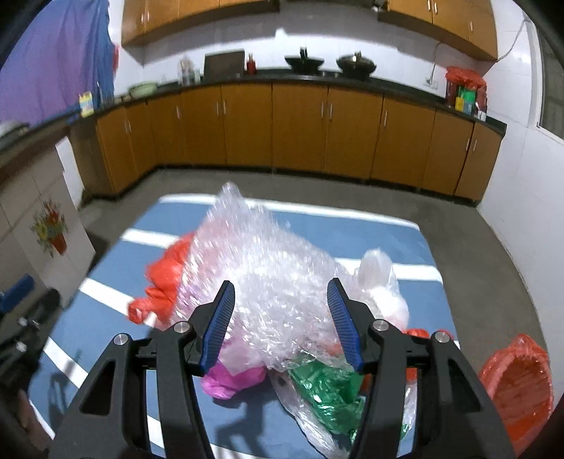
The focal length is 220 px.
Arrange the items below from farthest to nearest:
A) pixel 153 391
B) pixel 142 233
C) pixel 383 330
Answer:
pixel 142 233 > pixel 153 391 > pixel 383 330

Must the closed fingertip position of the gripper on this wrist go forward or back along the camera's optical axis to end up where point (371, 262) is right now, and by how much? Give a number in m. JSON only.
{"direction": "forward", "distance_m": 0.082}

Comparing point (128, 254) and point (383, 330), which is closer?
point (383, 330)

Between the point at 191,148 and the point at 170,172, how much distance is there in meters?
0.360

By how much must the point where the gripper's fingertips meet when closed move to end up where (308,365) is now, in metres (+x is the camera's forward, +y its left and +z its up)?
(0.018, -0.020, -0.071)

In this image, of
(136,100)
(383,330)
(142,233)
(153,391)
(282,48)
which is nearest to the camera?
(383,330)

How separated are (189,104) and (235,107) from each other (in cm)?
41.5

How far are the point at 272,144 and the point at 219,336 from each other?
63.19 inches

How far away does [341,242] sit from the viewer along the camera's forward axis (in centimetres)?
33.6

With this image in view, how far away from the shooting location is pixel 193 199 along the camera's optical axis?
434 millimetres

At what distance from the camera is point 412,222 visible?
4.099ft

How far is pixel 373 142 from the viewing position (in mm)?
1373

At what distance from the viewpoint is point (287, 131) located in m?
1.451

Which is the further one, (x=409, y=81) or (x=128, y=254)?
(x=409, y=81)

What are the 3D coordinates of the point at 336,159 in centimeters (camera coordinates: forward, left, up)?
(151.5, -40.2, 51.6)

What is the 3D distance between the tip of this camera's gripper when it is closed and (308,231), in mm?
235

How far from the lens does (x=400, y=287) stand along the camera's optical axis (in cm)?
26.2

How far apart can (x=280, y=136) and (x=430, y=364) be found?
1.610 meters

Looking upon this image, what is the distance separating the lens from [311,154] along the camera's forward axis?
1.529 metres

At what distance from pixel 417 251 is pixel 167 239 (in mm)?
428

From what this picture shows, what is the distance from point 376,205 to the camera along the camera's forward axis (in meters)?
1.385

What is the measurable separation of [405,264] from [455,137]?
5.259 feet

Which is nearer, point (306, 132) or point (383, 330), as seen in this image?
point (383, 330)

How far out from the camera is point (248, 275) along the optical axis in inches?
6.52

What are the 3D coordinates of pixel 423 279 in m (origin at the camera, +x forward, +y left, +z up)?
(0.270, -0.212, -0.074)

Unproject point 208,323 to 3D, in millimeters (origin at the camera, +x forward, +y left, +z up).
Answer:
(76, 28, -37)

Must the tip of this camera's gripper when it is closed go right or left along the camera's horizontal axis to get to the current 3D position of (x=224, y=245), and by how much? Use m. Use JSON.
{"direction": "left", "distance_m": 0.053}
